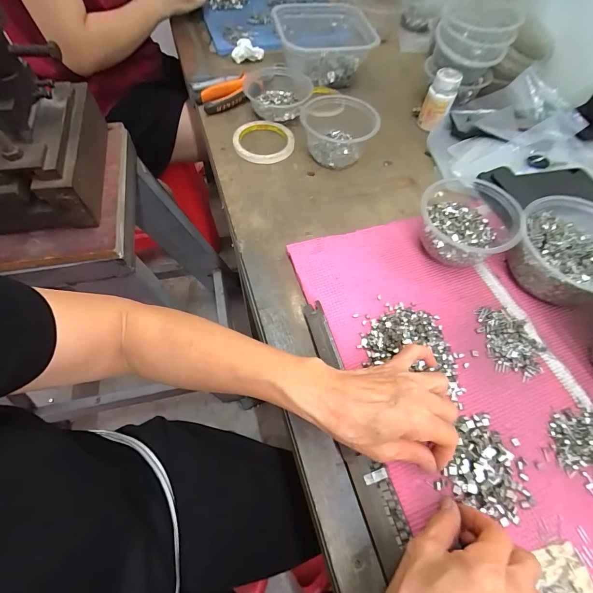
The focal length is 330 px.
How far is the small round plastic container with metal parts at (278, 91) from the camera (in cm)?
56.8
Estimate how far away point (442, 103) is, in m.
0.521
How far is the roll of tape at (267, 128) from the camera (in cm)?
53.2
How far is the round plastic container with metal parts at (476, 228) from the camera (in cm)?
40.6
